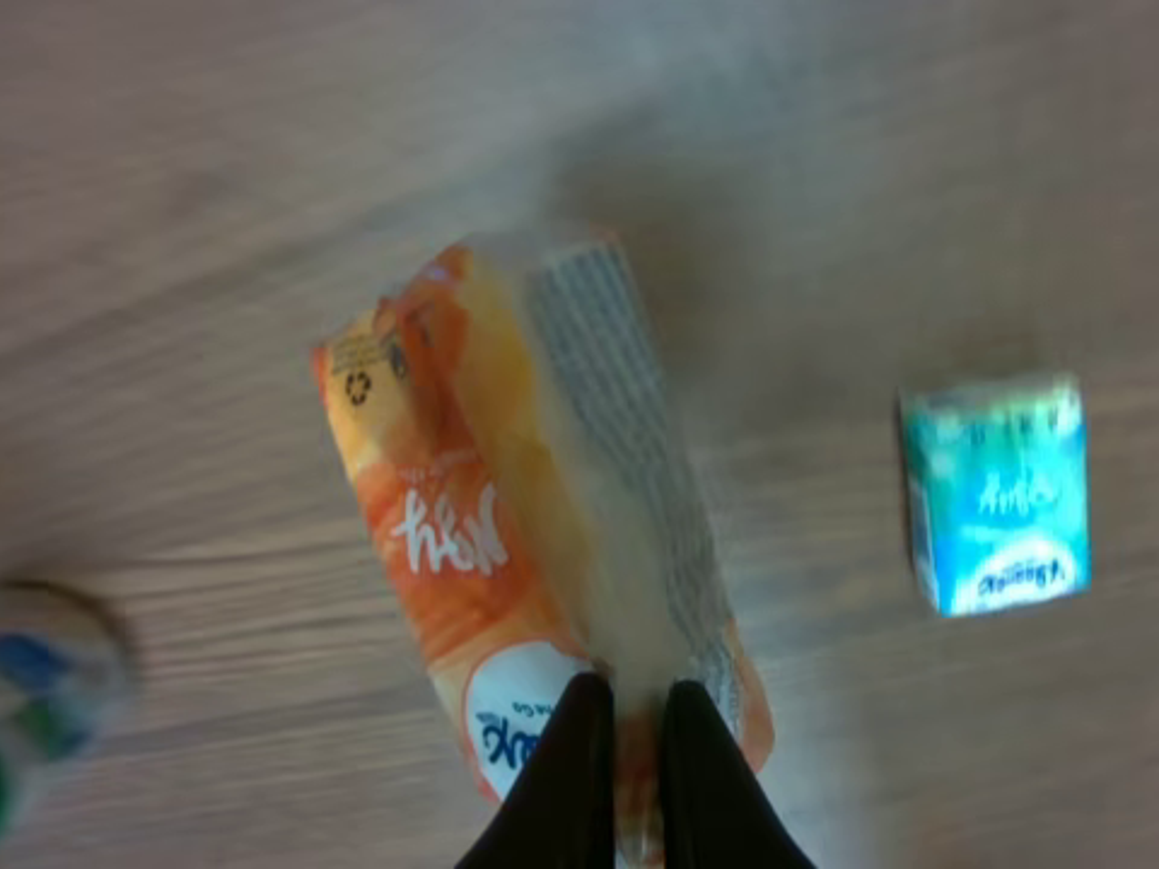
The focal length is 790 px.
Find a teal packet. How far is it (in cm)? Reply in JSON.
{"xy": [991, 433], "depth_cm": 24.4}
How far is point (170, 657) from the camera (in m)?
0.297
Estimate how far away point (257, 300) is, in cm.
25.6
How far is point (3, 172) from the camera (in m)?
0.243
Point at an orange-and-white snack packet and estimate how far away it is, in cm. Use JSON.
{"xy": [517, 575], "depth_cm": 8.8}
